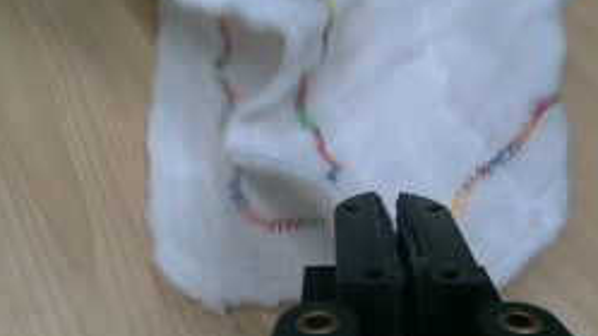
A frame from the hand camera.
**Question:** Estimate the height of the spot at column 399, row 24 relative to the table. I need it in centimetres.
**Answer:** It's 1.9 centimeters up.

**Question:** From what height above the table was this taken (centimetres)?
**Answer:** It's 15.0 centimeters up.

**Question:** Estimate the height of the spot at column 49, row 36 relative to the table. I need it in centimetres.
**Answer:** It's 0.0 centimeters up.

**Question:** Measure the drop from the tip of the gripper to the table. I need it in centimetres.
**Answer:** I'd estimate 5.3 centimeters.

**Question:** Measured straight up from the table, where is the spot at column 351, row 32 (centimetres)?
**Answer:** Its height is 1.9 centimeters.

